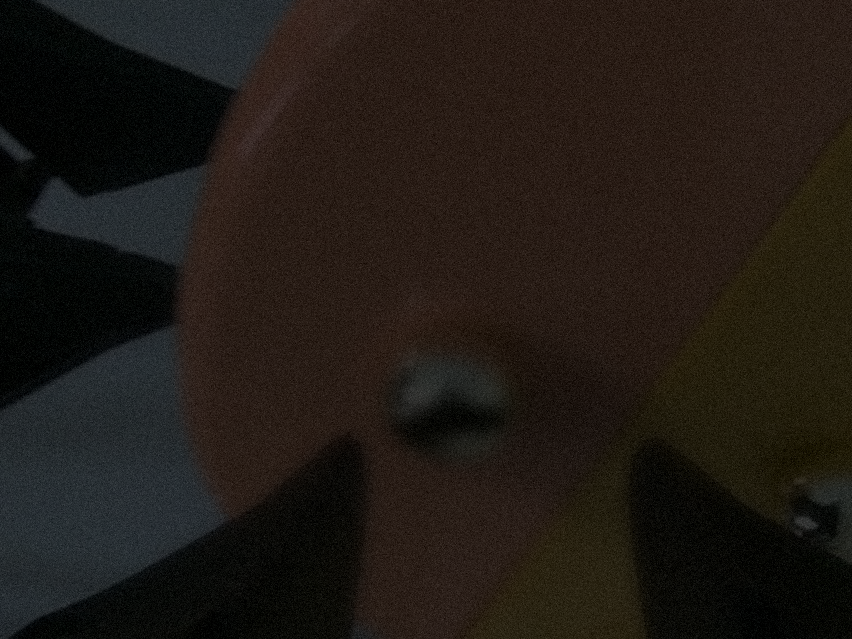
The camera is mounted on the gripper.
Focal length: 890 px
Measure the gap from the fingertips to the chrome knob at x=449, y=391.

18 millimetres

